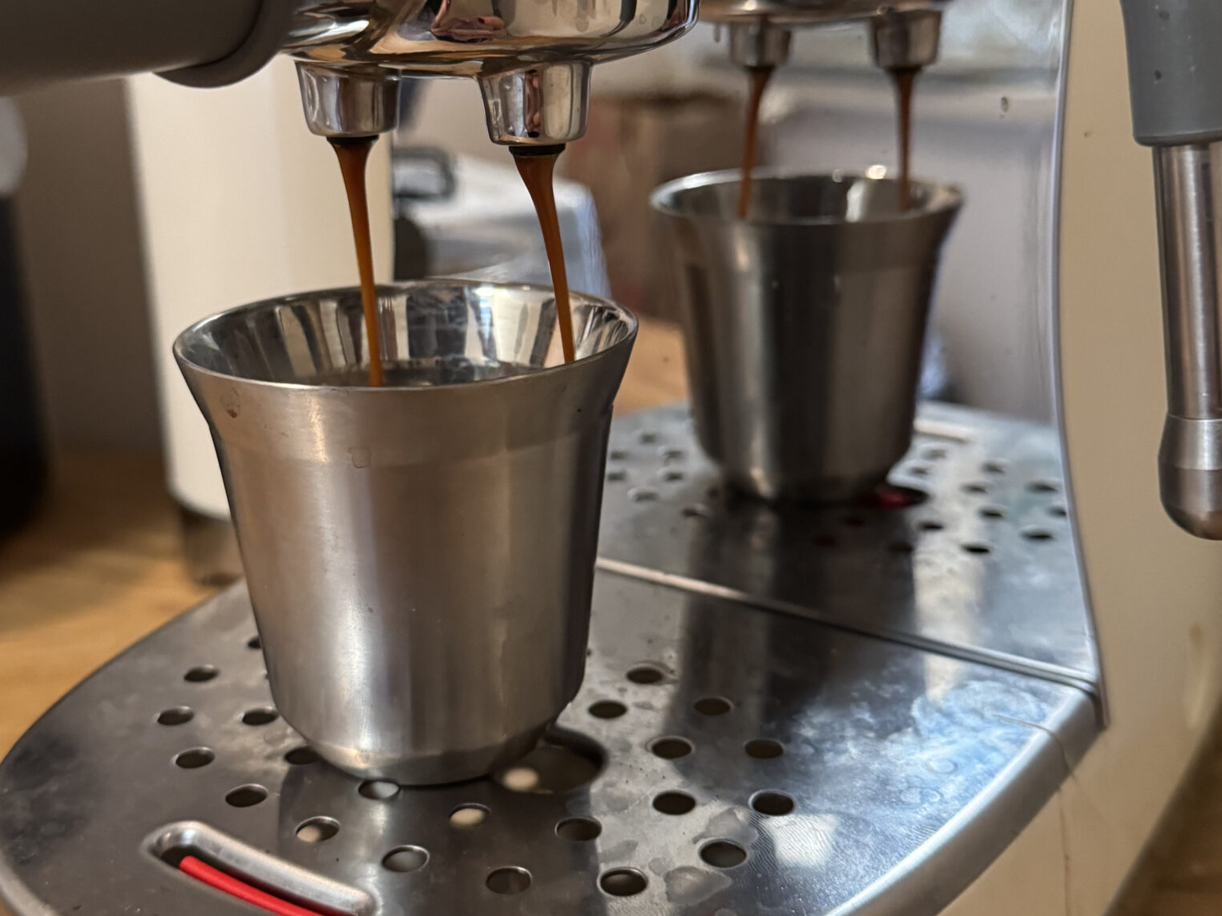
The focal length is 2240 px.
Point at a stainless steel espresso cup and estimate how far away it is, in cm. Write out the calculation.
Position in the image: (414, 513)
Endpoints: (393, 287), (442, 779)
Span in pixels = sqrt((442 - 393)**2 + (779 - 287)**2) = 494 px
Real span ~ 6.6 cm
Depth = focal length * real span / span in pixels = 2240 * 6.6 / 494 = 29.9 cm
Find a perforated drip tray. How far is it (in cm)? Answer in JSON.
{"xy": [520, 872], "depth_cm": 29.7}
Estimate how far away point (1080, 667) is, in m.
0.352
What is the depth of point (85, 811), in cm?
31.1
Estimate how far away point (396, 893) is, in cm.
29.3
